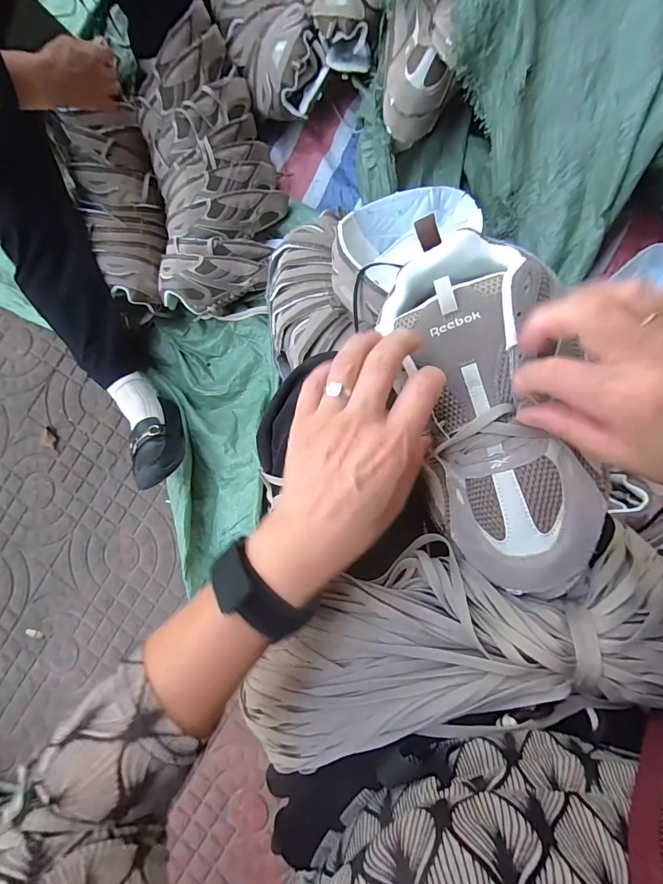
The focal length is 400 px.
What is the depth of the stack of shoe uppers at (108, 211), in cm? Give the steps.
Endpoints: (97, 113), (153, 316)
Physical size ≈ 39.5 cm
Size in pixels = sqrt((153 - 97)^2 + (316 - 113)^2) = 211 px
Distance = focal length * physical size / size in pixels = 400 * 39.5 / 211 = 74.9 cm
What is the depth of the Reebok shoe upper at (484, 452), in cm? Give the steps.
Endpoints: (457, 232), (537, 597)
Physical size ≈ 26.9 cm
Size in pixels = sqrt((537 - 457)^2 + (597 - 232)^2) = 374 px
Distance = focal length * physical size / size in pixels = 400 * 26.9 / 374 = 28.8 cm
